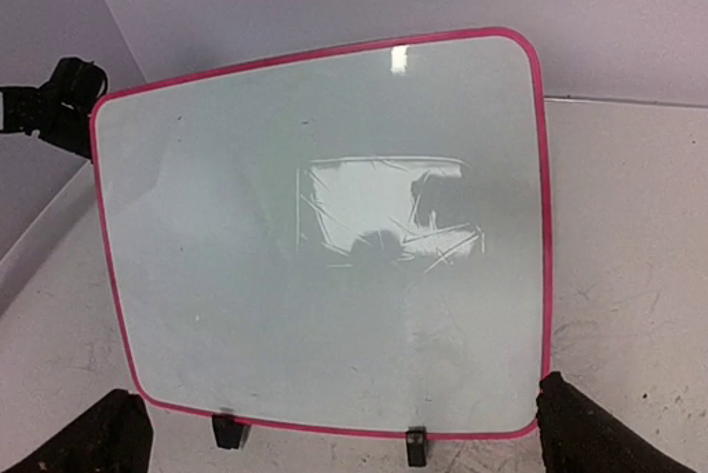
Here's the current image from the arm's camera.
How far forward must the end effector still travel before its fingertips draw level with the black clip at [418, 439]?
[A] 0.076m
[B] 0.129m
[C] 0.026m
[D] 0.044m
[B]
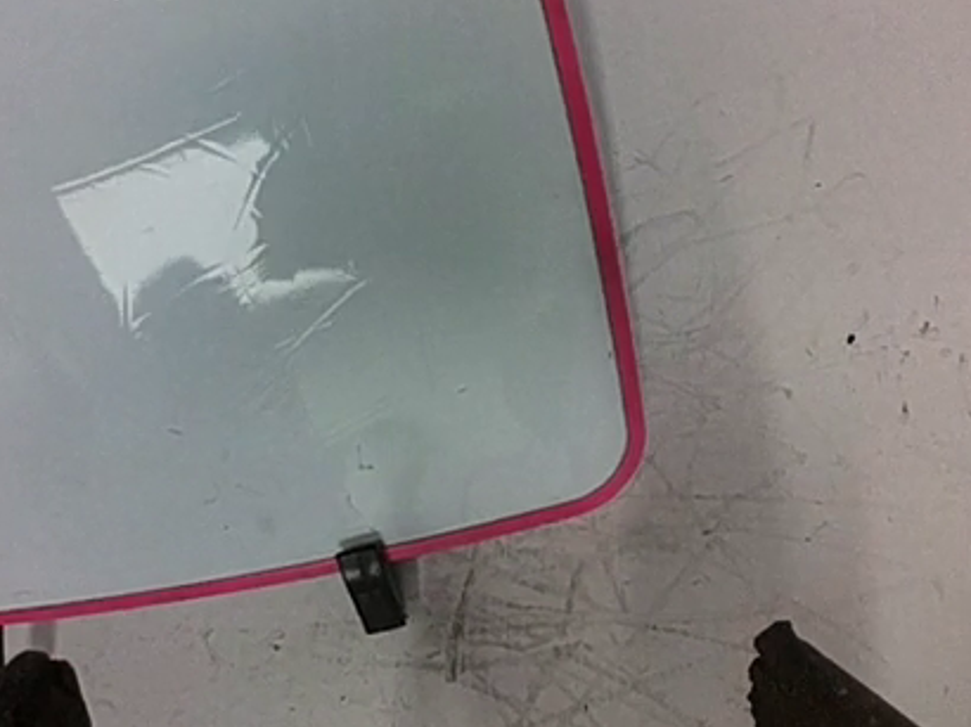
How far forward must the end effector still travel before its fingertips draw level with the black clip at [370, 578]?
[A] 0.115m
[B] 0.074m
[A]
